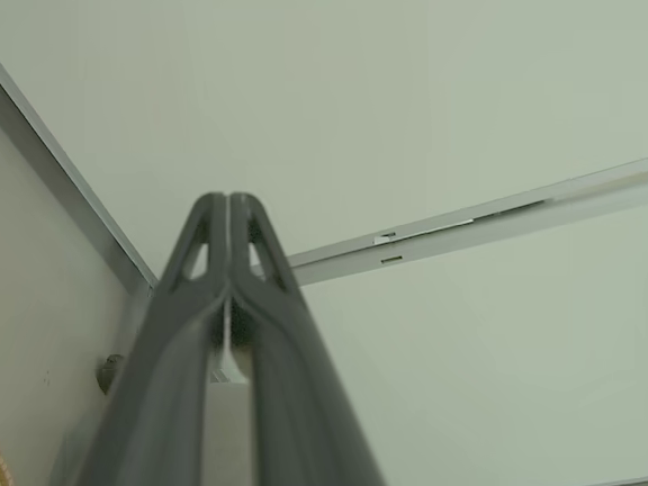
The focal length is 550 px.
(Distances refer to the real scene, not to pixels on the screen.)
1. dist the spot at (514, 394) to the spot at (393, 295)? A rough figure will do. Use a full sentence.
From the spot at (514, 394) to the spot at (393, 295) it is 41 centimetres.
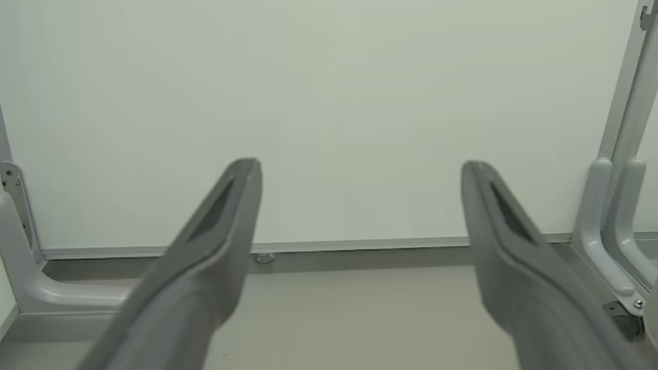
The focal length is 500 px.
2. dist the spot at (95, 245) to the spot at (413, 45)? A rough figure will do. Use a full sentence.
From the spot at (95, 245) to the spot at (413, 45) it is 60 centimetres.
